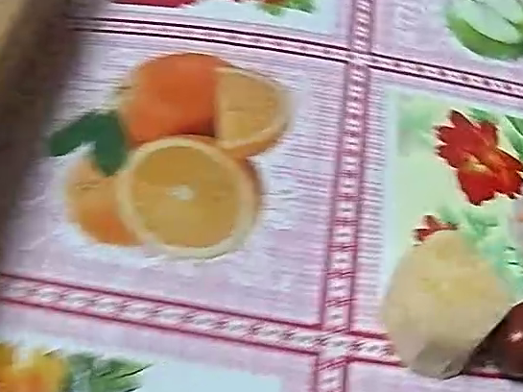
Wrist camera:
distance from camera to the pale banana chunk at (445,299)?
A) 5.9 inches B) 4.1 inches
A) 5.9 inches
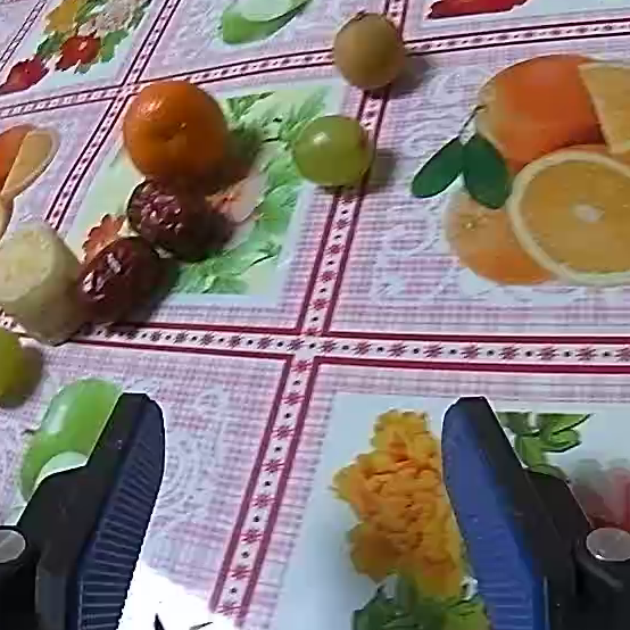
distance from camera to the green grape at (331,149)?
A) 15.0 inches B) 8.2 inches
B) 8.2 inches
